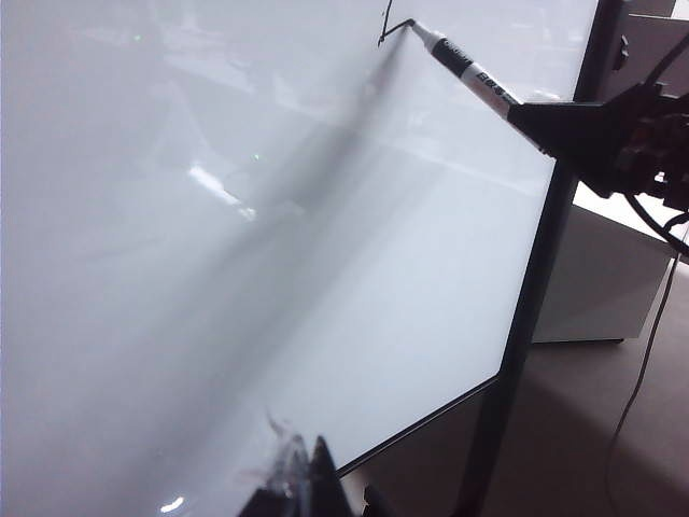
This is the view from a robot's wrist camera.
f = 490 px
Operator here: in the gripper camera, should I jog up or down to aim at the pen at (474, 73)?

up

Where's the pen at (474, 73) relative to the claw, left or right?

right

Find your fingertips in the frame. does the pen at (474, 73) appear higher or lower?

higher

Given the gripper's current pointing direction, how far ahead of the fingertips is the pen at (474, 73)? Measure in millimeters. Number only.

275

